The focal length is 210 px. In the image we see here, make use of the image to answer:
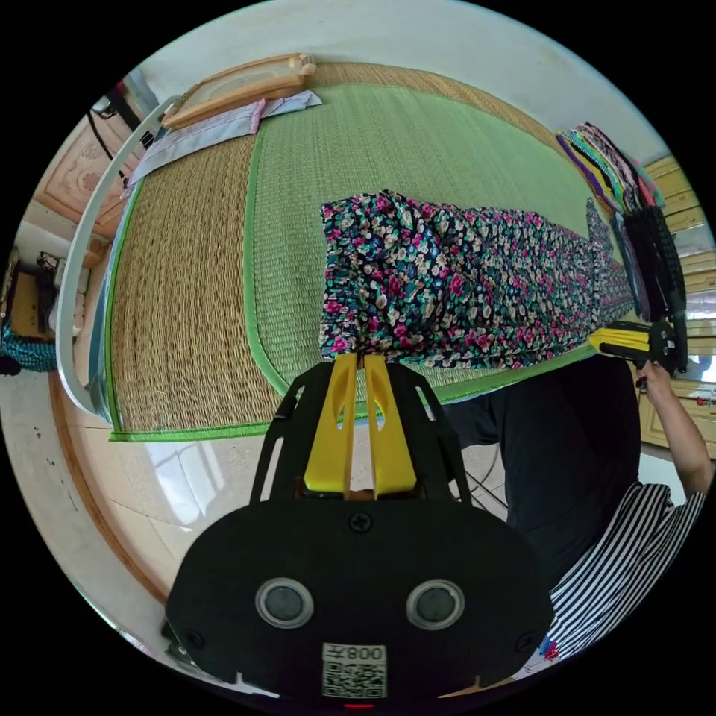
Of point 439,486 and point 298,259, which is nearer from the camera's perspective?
point 439,486

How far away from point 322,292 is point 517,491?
471mm

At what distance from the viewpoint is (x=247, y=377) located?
229 mm

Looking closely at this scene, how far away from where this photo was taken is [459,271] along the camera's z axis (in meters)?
0.238

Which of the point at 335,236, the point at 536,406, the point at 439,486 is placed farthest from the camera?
the point at 536,406

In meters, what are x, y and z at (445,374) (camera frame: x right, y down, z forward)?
(0.105, 0.010, 0.252)

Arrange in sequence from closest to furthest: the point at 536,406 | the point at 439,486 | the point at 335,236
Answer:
the point at 439,486 → the point at 335,236 → the point at 536,406

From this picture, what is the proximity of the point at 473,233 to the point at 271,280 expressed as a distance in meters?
0.269

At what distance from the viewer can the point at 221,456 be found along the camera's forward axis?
0.830 m

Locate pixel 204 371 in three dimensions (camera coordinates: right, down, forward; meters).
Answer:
(-0.196, 0.006, 0.222)

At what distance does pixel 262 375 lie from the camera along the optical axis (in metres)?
0.232

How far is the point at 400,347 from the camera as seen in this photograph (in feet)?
0.716

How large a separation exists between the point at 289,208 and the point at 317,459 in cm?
30.8

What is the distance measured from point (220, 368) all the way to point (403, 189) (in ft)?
1.188

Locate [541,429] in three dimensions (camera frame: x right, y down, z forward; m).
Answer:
(0.309, 0.108, 0.272)

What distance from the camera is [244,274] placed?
0.743ft

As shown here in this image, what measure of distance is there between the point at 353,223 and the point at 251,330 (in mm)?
169

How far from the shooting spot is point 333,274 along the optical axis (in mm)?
210

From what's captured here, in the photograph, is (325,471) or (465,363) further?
(465,363)

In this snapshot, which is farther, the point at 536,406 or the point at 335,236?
the point at 536,406

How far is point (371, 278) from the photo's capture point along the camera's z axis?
22.1 centimetres

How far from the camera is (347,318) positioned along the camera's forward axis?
206 mm

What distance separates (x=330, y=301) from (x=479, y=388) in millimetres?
218
